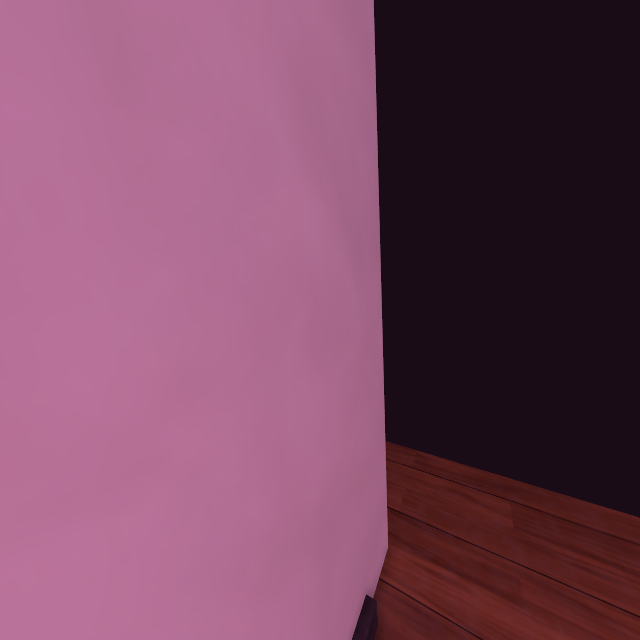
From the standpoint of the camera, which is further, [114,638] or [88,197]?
[114,638]

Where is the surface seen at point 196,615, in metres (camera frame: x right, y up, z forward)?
(-0.117, -0.280, 0.239)

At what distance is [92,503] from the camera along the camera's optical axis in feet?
0.549

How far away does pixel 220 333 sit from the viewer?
24.6 centimetres

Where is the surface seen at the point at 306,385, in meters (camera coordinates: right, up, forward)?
(-0.020, -0.099, 0.381)

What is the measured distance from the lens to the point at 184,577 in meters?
0.226

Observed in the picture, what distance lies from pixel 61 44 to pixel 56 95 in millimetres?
30

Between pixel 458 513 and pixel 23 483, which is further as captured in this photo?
pixel 458 513

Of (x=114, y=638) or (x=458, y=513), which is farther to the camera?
(x=458, y=513)

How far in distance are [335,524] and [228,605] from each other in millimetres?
273

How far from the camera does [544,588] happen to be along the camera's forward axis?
733mm

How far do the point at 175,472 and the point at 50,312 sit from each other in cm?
15.4

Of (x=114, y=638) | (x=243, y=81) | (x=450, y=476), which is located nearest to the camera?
(x=114, y=638)

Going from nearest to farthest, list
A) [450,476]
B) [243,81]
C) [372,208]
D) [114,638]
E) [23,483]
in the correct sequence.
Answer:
[23,483] < [114,638] < [243,81] < [372,208] < [450,476]

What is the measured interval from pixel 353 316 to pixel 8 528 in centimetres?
46.5

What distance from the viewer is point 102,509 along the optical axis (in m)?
0.172

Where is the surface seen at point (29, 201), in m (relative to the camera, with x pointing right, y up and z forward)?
(-0.158, 0.065, 0.137)

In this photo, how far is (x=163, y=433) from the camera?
20.4 centimetres

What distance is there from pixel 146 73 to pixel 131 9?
0.036 metres

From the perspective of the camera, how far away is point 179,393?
0.702ft

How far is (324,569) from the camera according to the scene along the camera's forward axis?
1.520 ft

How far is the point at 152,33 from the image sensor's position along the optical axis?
0.602 feet

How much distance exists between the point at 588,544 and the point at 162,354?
138.3 centimetres
